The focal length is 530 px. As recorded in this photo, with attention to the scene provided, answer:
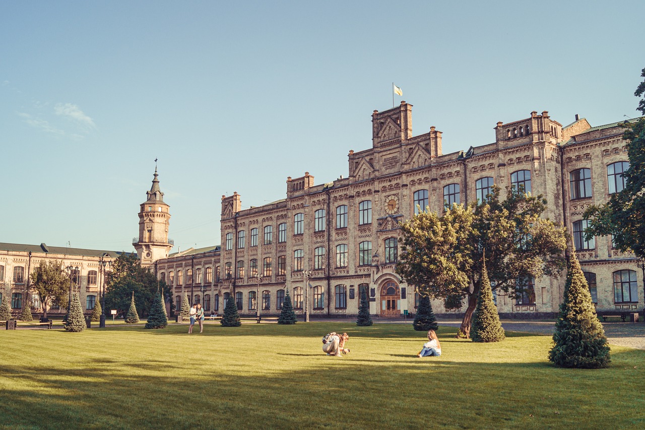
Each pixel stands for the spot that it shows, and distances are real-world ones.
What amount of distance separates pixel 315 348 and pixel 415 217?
414 inches

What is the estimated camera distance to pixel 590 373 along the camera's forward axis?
48.7 ft

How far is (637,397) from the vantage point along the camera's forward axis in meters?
11.6

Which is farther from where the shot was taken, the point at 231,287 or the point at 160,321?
the point at 231,287

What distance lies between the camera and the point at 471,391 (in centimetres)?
1223

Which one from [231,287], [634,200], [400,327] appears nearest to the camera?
[634,200]

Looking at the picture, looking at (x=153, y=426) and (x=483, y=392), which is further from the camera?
(x=483, y=392)

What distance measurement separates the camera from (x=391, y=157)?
55.5 meters

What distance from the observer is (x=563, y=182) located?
1727 inches

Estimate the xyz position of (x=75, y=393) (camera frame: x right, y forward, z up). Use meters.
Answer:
(-5.60, 12.00, -4.05)

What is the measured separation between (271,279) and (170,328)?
2763 centimetres

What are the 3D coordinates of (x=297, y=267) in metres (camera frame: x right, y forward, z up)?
(-3.09, 64.25, -6.42)

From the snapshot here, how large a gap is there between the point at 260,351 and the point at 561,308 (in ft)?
36.5

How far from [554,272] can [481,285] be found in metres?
11.9

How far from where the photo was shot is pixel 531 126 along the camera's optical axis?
43.8 metres

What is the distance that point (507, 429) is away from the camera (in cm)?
924

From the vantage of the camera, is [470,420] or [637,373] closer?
[470,420]

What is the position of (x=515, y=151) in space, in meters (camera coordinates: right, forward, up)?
(16.33, 44.84, 5.34)

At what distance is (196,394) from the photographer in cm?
1182

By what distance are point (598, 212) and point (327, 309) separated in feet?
116

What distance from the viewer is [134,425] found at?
933 centimetres

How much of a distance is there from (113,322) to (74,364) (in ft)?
139

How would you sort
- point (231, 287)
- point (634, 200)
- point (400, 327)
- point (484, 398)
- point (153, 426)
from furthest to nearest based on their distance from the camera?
point (231, 287) → point (400, 327) → point (634, 200) → point (484, 398) → point (153, 426)
